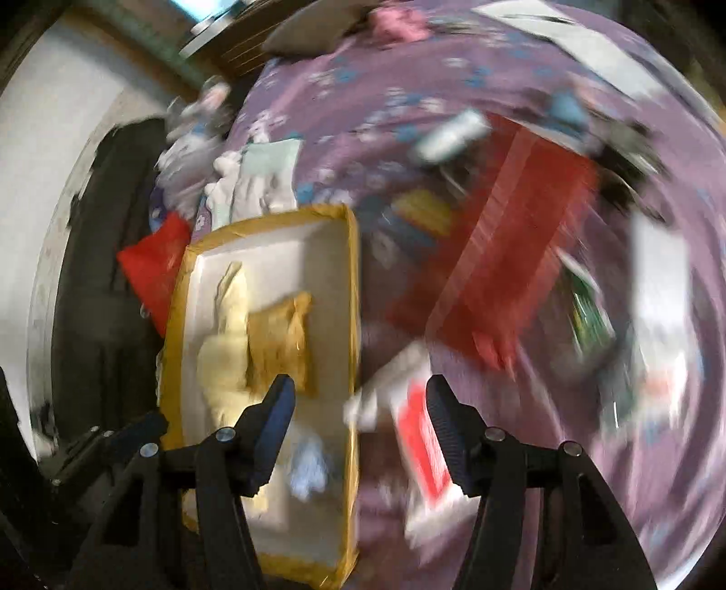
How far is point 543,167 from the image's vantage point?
12.5cm

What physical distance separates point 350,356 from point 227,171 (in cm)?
27.3

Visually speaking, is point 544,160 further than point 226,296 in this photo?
No

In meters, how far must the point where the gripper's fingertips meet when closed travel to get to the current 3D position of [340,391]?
0.071

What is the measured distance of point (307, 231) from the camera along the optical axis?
22.1cm

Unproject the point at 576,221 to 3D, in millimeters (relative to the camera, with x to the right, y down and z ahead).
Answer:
(166, -66, 158)

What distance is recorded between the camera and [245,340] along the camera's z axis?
0.214 metres

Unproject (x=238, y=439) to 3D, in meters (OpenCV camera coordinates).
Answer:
(-0.037, 0.041, 0.074)

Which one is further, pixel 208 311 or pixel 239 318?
pixel 208 311

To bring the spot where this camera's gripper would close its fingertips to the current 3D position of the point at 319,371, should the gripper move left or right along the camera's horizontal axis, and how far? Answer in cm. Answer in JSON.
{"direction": "left", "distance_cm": 3.1}

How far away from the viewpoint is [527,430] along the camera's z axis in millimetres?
149

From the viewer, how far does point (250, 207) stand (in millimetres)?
273

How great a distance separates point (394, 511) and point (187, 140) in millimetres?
1131

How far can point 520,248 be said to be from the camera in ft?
0.428

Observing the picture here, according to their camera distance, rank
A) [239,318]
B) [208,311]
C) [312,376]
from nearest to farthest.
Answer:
[312,376], [239,318], [208,311]

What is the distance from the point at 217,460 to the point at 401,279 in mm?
174

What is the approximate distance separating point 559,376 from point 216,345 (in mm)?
251

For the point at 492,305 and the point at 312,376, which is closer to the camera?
the point at 492,305

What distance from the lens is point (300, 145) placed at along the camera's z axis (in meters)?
0.277

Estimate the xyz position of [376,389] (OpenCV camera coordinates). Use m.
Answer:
(0.010, 0.046, 0.152)

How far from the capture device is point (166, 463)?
0.061m

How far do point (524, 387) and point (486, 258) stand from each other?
91mm

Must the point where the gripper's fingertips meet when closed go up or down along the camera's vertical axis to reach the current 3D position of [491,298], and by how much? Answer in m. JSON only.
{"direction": "up", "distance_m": 0.041}

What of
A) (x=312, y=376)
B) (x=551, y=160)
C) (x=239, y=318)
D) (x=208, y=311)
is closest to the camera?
(x=551, y=160)

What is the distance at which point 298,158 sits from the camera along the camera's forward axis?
275 millimetres

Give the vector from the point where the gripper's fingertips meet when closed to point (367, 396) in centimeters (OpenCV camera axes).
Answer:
(0.3, 1.4, 2.3)

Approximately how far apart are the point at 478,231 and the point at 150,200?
1.194 meters
